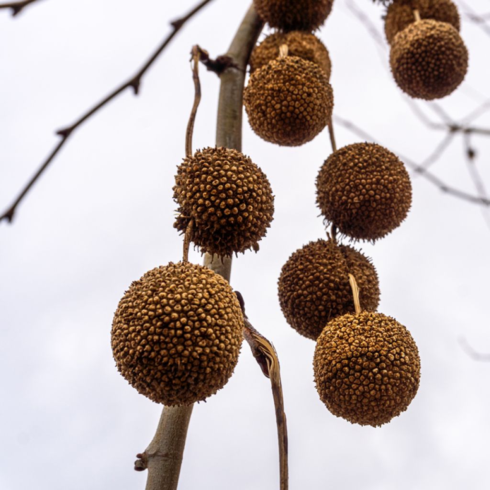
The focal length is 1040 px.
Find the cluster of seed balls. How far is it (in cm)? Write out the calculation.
Pixel: (327, 299)
Opposite edges: (350, 144), (356, 423)
Size in the image = √((356 − 350)² + (423 − 144)²) = 279 px
Physical size ≈ 6.8 cm
Distance from the camera = focal length × physical size / size in the image = 1040 × 6.8 / 279 = 25.3 cm
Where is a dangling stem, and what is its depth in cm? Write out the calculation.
Pixel: (196, 99)
Opposite edges: (188, 155), (197, 45)
Size in the image = √((197 − 188)² + (155 − 45)²) = 110 px
Physical size ≈ 2.8 cm
Distance from the camera = focal length × physical size / size in the image = 1040 × 2.8 / 110 = 26.5 cm
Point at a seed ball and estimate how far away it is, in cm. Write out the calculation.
Pixel: (177, 333)
Opposite edges: (160, 402), (195, 265)
Size in the image = √((195 − 160)² + (402 − 265)²) = 141 px
Physical size ≈ 3.0 cm
Distance from the camera = focal length × physical size / size in the image = 1040 × 3.0 / 141 = 22.1 cm
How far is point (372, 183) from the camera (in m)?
0.263
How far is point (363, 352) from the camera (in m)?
0.234
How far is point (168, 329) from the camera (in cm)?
21.5
